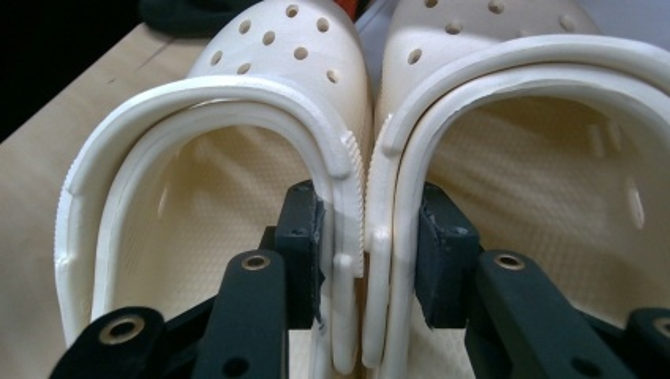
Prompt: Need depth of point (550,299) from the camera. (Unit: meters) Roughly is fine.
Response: 0.06 meters

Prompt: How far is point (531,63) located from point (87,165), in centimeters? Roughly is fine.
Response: 12 centimeters

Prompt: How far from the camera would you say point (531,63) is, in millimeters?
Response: 80 millimeters

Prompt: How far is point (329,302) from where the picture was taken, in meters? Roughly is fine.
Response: 0.10 meters

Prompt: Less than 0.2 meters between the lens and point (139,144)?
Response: Yes

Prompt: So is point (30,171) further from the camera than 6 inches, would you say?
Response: Yes

